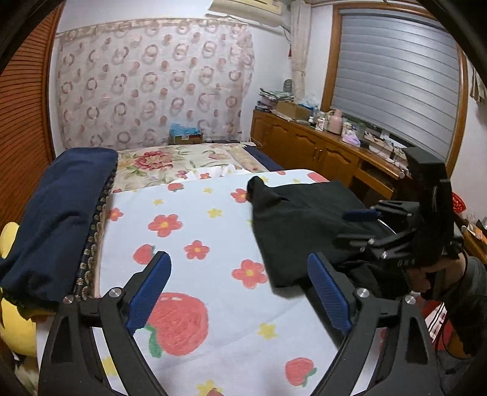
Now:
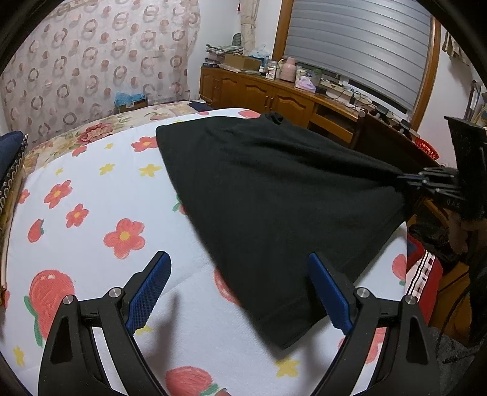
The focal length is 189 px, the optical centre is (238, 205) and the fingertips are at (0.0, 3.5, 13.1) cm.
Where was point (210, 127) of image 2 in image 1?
[299, 194]
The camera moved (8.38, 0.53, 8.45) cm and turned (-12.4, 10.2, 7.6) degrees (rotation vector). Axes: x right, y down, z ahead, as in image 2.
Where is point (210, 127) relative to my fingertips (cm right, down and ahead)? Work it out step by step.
Match in image 1: (299, 194)
Lens distortion: too large to triangulate
Estimated depth ≈ 26.6 cm
Right of the camera ≈ -4.4 cm
Down from the camera ≈ -11.8 cm
From the fingertips = (right, down, depth) − fingertips = (-4.4, -11.8, 26.6) − (0.0, 3.5, 13.1) = (-4.4, -15.3, 13.5) cm
Would the fingertips close on that exact spot? no
